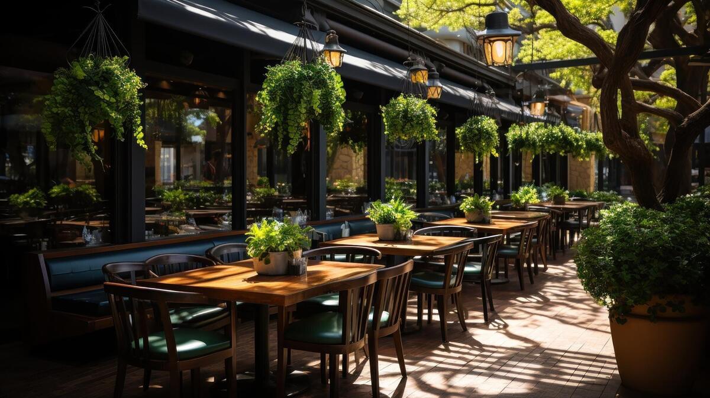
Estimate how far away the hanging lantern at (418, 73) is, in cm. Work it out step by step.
Edges: (418, 58), (418, 84)
Actual size ≈ 32.1 cm
Size in the image = 84 − 58 = 26 px
Focal length ≈ 600 px
Distance = focal length × actual size ÷ size in the image = 600 × 32.1 ÷ 26 = 740.8 cm
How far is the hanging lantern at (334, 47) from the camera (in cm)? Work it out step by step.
Edges: (325, 35), (341, 65)
Actual size ≈ 34.4 cm
Size in the image = √((341 − 325)² + (65 − 35)²) = 34 px
Distance = focal length × actual size ÷ size in the image = 600 × 34.4 ÷ 34 = 607.1 cm
